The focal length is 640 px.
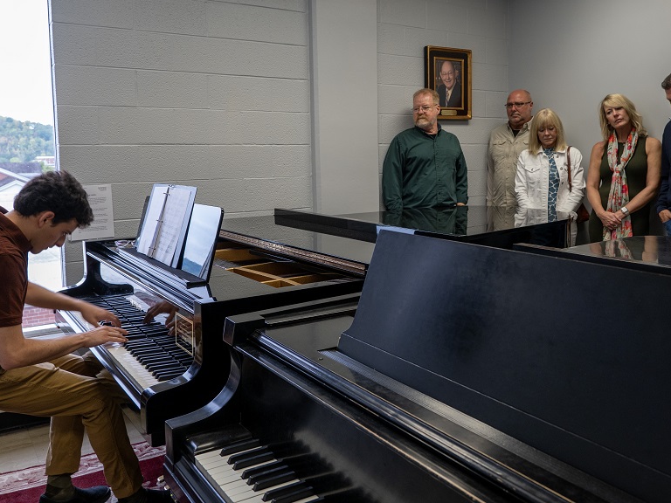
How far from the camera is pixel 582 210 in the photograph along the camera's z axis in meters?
4.59

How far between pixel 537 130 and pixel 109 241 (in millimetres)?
2978

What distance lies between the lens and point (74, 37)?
3.50m

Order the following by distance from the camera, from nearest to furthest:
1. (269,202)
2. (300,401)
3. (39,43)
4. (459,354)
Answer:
(459,354), (300,401), (39,43), (269,202)

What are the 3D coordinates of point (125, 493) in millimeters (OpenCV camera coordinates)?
(-690, 796, 2099)

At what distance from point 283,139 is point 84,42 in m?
1.32

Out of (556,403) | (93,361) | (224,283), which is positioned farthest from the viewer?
(93,361)

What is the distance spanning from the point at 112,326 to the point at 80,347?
0.29 metres

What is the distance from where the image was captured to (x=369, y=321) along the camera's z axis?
1239 mm

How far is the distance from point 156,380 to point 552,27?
431 centimetres

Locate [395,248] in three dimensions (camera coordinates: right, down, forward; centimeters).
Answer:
(12, -1, 123)

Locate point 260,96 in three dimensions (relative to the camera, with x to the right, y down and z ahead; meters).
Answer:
(-0.48, -1.00, 4.11)

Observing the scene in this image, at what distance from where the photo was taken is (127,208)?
12.3 feet

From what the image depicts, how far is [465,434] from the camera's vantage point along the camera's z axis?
2.97ft

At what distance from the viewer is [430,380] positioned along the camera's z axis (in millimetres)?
1050

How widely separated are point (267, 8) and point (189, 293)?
287cm

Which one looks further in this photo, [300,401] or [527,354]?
[300,401]

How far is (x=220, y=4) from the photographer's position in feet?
12.9

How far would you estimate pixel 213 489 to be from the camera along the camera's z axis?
48.2 inches

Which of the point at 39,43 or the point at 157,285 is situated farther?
the point at 39,43

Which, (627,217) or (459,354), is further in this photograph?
(627,217)

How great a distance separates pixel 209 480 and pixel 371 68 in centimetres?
368

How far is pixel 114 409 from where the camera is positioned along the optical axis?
2126 mm
